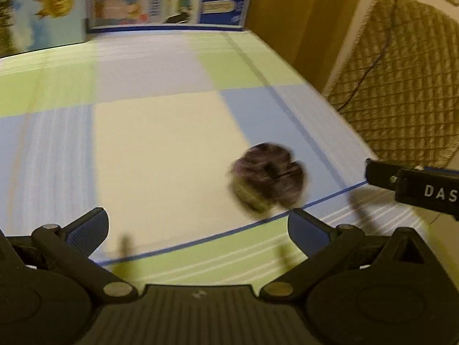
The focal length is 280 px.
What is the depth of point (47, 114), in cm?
26.0
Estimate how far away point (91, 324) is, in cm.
4.7
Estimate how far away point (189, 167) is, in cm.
24.0
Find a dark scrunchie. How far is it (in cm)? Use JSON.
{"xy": [266, 176], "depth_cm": 20.6}
